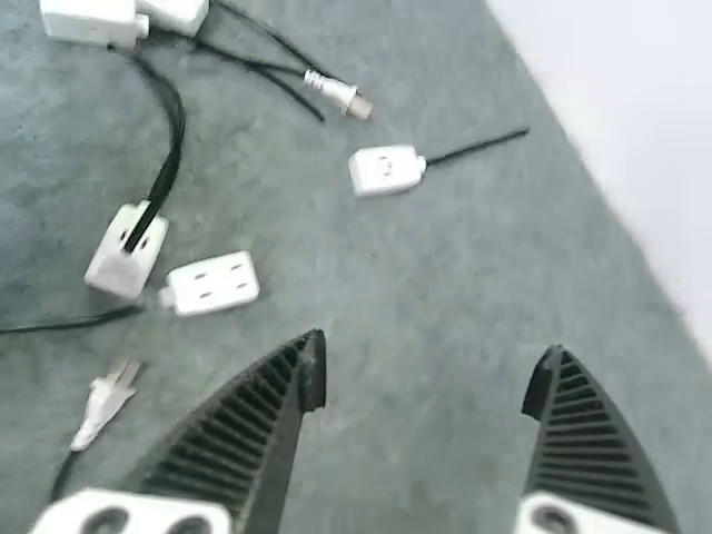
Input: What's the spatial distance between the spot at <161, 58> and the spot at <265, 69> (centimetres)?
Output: 6.8cm
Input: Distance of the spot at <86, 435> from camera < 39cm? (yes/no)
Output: yes
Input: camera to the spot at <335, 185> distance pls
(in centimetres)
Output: 36.5cm
